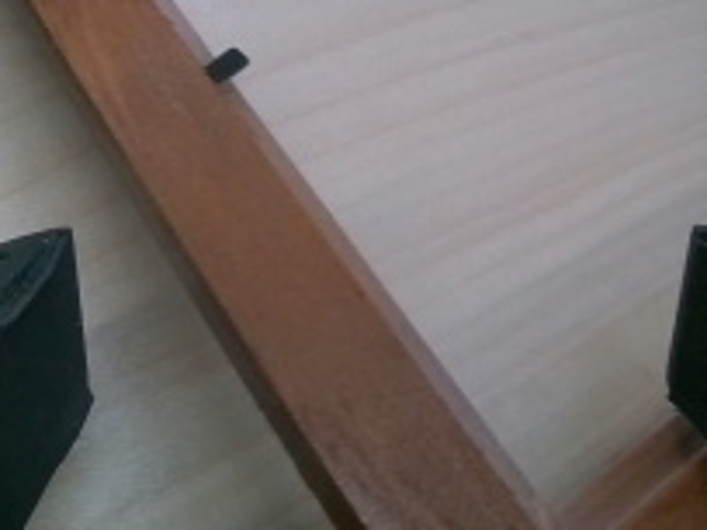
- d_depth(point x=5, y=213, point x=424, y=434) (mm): 43
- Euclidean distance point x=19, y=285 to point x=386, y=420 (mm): 41
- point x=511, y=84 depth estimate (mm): 180
